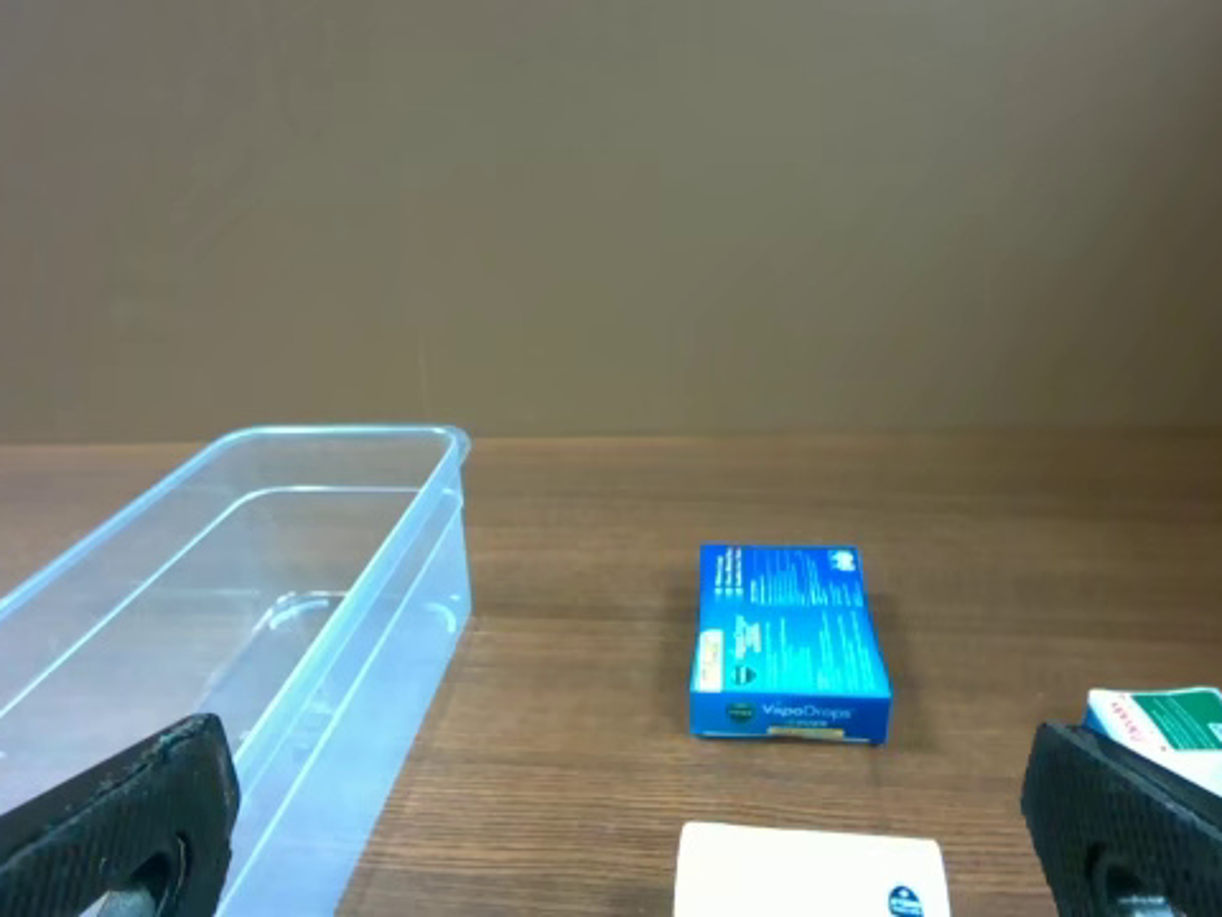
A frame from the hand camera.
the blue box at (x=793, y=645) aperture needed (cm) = 8.0
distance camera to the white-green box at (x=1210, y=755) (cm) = 30.1
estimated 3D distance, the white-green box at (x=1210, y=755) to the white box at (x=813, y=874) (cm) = 16.8
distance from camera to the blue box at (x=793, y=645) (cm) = 36.1
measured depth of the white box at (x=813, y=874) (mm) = 243
